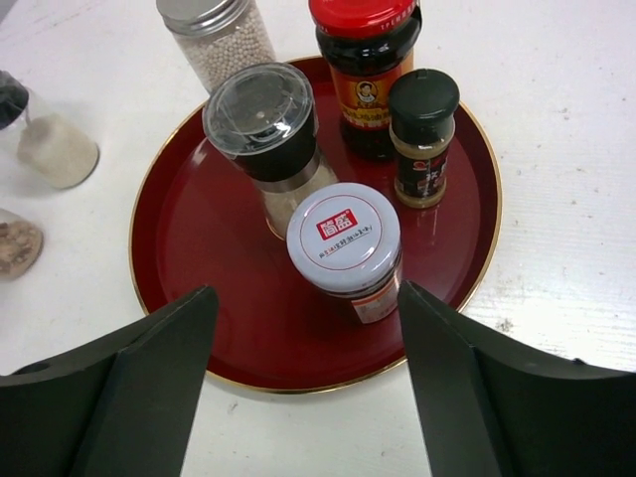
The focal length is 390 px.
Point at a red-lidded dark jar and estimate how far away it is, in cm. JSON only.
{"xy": [368, 37], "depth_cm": 22.3}
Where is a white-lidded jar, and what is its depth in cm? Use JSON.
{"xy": [343, 231], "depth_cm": 21.0}
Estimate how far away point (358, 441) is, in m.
0.256
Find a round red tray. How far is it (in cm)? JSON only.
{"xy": [285, 338], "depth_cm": 29.1}
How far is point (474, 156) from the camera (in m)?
0.310
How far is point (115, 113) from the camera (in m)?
0.444
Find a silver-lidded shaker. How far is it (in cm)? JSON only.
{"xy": [222, 37], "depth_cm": 24.1}
